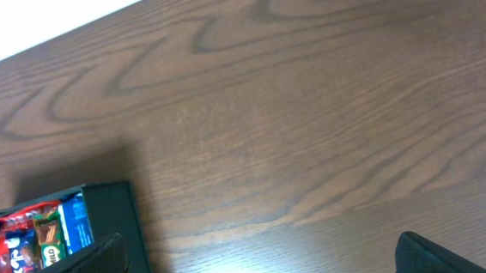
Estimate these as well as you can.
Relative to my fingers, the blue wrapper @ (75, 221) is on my left.
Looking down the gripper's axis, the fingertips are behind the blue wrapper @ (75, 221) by 177 millimetres.
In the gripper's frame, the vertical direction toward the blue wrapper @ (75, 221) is down.
